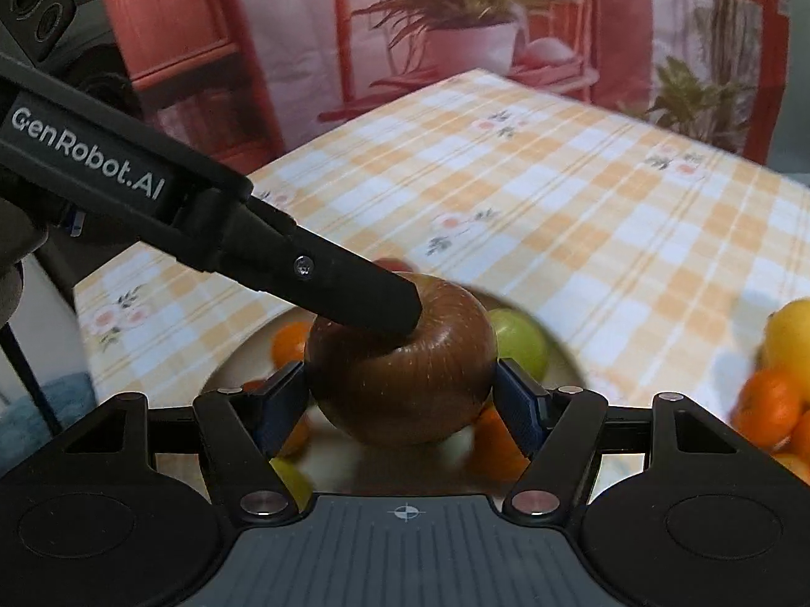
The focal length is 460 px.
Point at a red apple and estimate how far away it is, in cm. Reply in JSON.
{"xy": [416, 389], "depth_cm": 11.9}
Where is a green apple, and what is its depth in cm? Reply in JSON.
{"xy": [522, 342], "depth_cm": 19.8}
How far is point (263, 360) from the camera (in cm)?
24.6
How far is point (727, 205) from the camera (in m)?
0.314
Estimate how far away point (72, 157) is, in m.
0.066
